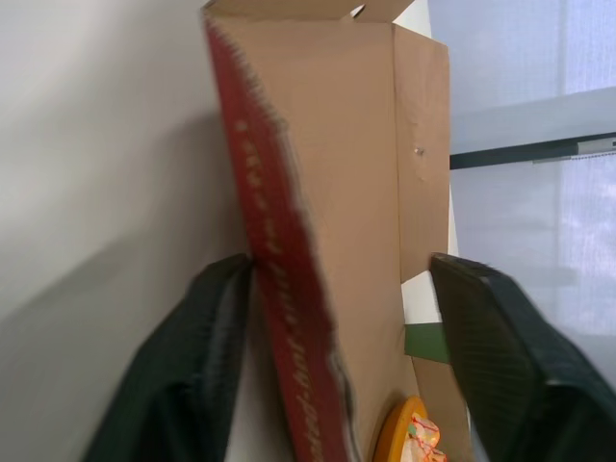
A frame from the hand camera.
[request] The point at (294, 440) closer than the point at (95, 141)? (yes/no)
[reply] No.
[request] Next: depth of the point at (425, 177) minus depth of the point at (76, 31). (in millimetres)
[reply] 220mm.
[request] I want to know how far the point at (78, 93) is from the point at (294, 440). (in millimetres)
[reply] 112mm.
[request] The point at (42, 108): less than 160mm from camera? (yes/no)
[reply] Yes.
